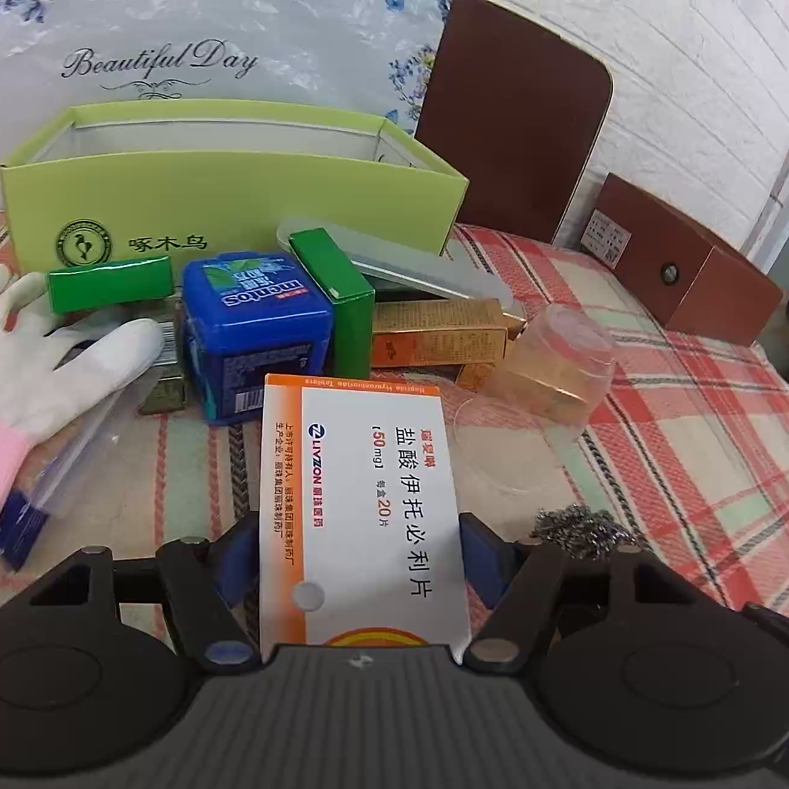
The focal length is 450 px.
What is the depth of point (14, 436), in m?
0.13
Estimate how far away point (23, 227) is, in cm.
18.4
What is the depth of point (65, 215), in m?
0.19
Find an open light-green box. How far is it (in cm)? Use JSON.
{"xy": [233, 201], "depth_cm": 22.5}
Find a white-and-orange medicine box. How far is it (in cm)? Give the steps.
Location: (360, 485)
Edge pixels: (259, 515), (458, 518)
Apparent span = sqrt((458 - 259)^2 + (518 - 515)^2) = 199 px
Actual span: about 6.1 cm
Distance from the camera = focal length * actual span / apparent span = 450 * 6.1 / 199 = 13.8 cm
